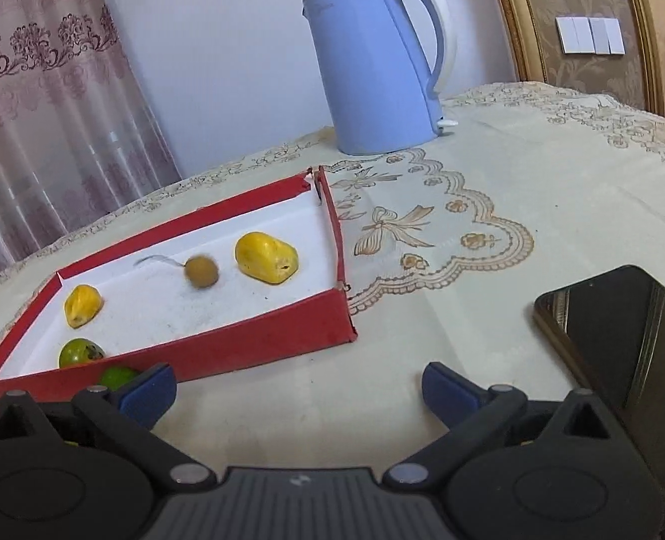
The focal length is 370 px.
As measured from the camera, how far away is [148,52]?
1.085m

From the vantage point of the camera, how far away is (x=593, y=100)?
1.504 ft

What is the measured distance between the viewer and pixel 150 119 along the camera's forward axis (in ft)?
4.058

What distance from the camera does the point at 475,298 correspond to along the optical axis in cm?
19.5

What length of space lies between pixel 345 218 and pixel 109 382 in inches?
8.76

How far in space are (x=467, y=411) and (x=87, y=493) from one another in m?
0.096

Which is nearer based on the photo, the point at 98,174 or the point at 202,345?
the point at 202,345

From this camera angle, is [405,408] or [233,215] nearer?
[405,408]

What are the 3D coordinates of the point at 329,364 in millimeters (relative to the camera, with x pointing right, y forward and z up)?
(-1, 184, -47)

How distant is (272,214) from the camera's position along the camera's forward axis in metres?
0.346

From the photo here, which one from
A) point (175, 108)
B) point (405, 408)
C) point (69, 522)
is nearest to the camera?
point (69, 522)

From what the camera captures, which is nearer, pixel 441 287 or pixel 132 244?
pixel 441 287

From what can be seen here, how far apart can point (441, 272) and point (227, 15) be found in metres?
1.186

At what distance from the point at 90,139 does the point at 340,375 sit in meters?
1.319

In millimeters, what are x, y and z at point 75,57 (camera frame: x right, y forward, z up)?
(-881, 926, 761)

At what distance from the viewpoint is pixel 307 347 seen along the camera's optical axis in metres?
0.191

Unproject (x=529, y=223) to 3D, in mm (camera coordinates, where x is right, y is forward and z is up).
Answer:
(140, 237, 33)

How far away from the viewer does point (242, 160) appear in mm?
642

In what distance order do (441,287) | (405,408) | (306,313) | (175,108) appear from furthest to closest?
(175,108), (441,287), (306,313), (405,408)

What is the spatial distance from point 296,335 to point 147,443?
0.125 meters

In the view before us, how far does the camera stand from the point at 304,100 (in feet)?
3.661

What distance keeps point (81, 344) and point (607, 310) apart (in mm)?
304

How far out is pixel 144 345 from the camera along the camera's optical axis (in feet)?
0.784
